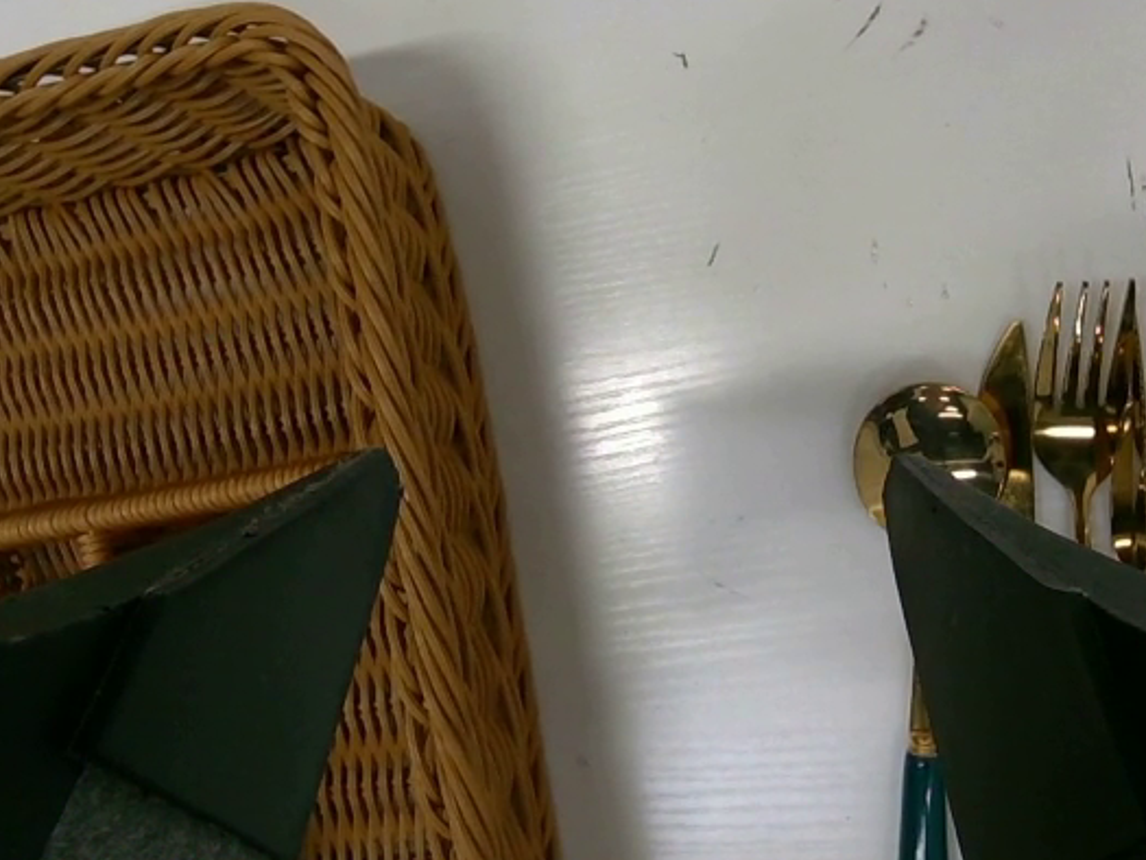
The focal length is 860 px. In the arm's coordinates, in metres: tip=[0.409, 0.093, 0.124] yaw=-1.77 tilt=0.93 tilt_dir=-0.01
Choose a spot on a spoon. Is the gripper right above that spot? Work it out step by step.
Spoon: pixel (935, 422)
Where the gripper would land: (740, 439)
Error right in the image ~ 0.054 m
Error up in the image ~ 0.006 m
Image right, in the arm's axes = (cos(yaw), sin(yaw)) = (cos(-1.77), sin(-1.77)) = (-0.198, -0.980)
Image up, in the arm's axes = (-sin(yaw), cos(yaw)) = (0.980, -0.198)
Move = error right * image right + error up * image up = 0.054 * (-0.198, -0.980) + 0.006 * (0.980, -0.198) = (-0.005, -0.054) m
Goal = tip + move = (0.409, 0.093) + (-0.005, -0.054) = (0.404, 0.039) m
Distance to move = sqrt((-0.005)**2 + (-0.054)**2) = 0.054 m
Lined up (within 0.02 m)? 0.054 >= 0.02, so no
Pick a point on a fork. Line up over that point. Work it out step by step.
Fork: pixel (1075, 417)
Where the gripper would land: (740, 439)
Error right in the image ~ 0.091 m
Error up in the image ~ 0.007 m
Image right, in the arm's axes = (cos(yaw), sin(yaw)) = (cos(-1.77), sin(-1.77)) = (-0.198, -0.980)
Image up, in the arm's axes = (-sin(yaw), cos(yaw)) = (0.980, -0.198)
Move = error right * image right + error up * image up = 0.091 * (-0.198, -0.980) + 0.007 * (0.980, -0.198) = (-0.011, -0.091) m
Goal = tip + move = (0.409, 0.093) + (-0.011, -0.091) = (0.398, 0.002) m
Distance to move = sqrt((-0.011)**2 + (-0.091)**2) = 0.092 m
Lined up before the move (within 0.02 m)? 0.092 >= 0.02, so no
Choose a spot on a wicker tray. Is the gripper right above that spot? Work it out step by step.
Wicker tray: pixel (206, 287)
Where the gripper would land: (740, 439)
Error right in the image ~ -0.176 m
Error up in the image ~ 0.048 m
Image right, in the arm's axes = (cos(yaw), sin(yaw)) = (cos(-1.77), sin(-1.77)) = (-0.198, -0.980)
Image up, in the arm's axes = (-sin(yaw), cos(yaw)) = (0.980, -0.198)
Move = error right * image right + error up * image up = -0.176 * (-0.198, -0.980) + 0.048 * (0.980, -0.198) = (0.082, 0.163) m
Goal = tip + move = (0.409, 0.093) + (0.082, 0.163) = (0.491, 0.256) m
Distance to move = sqrt(0.082**2 + 0.163**2) = 0.182 m
Lined up (within 0.02 m)? 0.182 >= 0.02, so no
